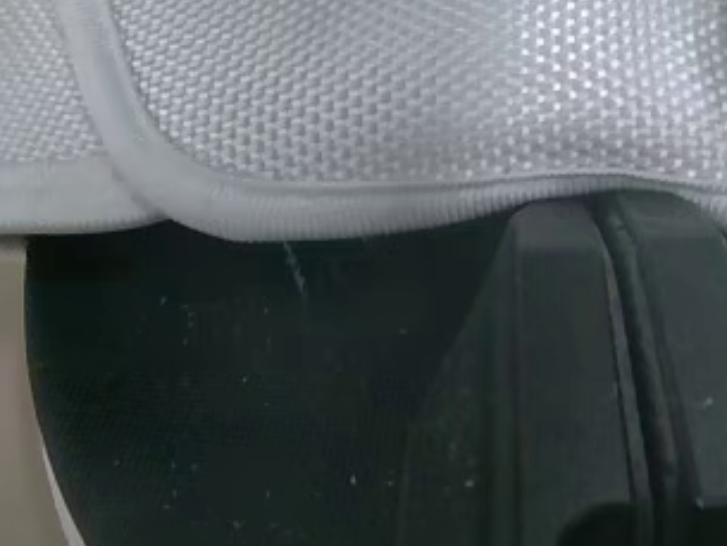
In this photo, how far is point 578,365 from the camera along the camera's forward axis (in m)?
0.062

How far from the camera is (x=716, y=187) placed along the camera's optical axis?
0.086m

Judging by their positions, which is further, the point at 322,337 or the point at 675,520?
the point at 322,337

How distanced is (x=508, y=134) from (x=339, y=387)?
0.032 meters

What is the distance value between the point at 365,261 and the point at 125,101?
3.4 centimetres

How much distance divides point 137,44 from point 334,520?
59 mm

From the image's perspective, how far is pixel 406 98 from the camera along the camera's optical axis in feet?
0.315

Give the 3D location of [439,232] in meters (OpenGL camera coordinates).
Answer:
(0.008, 0.004, -0.100)

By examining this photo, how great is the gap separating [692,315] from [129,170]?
0.221 feet

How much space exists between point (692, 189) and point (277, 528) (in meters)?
0.053

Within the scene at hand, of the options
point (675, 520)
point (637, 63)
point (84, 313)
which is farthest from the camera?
point (84, 313)

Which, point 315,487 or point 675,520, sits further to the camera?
point 315,487

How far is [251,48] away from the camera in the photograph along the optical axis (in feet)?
0.350

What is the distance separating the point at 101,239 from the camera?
0.388 feet

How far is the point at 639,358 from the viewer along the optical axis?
0.206 feet

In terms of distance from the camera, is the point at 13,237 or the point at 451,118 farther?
the point at 13,237

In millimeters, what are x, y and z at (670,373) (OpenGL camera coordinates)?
(20, -7, -61)

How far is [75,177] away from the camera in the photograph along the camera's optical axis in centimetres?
11.4

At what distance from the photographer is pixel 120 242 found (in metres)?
0.117

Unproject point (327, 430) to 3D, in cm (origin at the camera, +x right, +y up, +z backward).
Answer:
(-0.3, -1.6, -10.0)

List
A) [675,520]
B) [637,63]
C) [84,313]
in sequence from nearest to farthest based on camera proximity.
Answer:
1. [675,520]
2. [637,63]
3. [84,313]

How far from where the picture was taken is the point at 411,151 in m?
0.094
